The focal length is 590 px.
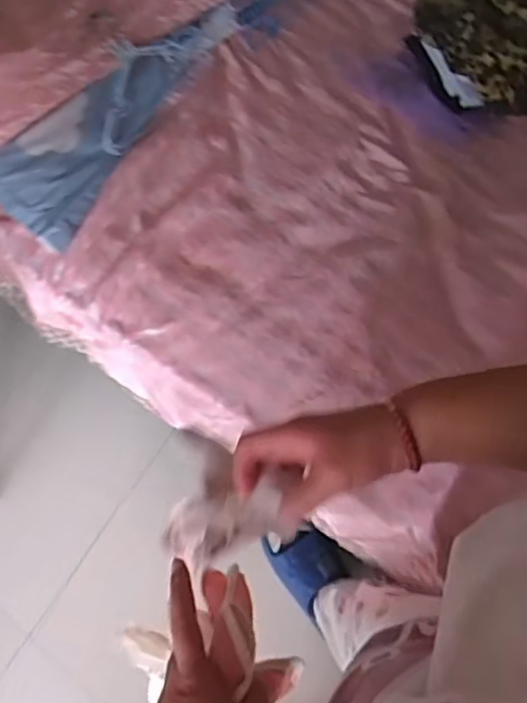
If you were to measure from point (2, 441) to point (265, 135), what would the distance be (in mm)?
894

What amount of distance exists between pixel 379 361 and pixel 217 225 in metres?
0.323

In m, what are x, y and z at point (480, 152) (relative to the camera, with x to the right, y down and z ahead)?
(0.380, -0.350, 1.011)

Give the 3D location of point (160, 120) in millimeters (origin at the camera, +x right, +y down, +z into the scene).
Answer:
(-180, -403, 961)

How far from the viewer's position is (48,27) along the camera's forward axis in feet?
2.806

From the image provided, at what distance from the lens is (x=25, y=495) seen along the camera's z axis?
129.8 centimetres

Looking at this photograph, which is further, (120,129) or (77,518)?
(77,518)

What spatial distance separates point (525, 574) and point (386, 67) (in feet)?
3.287

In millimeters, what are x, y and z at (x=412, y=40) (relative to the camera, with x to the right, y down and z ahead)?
(291, -600, 1067)

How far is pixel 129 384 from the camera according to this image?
1049 millimetres

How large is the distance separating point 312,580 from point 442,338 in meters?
0.551

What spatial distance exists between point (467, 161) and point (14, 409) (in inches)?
42.80

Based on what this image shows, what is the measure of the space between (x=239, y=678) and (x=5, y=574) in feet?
3.165

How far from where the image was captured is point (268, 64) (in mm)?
1034

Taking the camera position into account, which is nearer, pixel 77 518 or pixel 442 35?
pixel 442 35

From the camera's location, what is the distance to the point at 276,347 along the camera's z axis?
0.880m

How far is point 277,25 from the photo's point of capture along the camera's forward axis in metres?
1.074

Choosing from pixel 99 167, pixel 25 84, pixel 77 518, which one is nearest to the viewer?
pixel 25 84

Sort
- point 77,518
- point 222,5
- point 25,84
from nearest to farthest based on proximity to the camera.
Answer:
point 25,84 → point 222,5 → point 77,518

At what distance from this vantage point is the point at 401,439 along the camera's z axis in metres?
0.452

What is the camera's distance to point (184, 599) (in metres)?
0.453

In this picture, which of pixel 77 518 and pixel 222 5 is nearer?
pixel 222 5

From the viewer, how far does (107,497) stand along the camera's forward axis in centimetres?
134.0
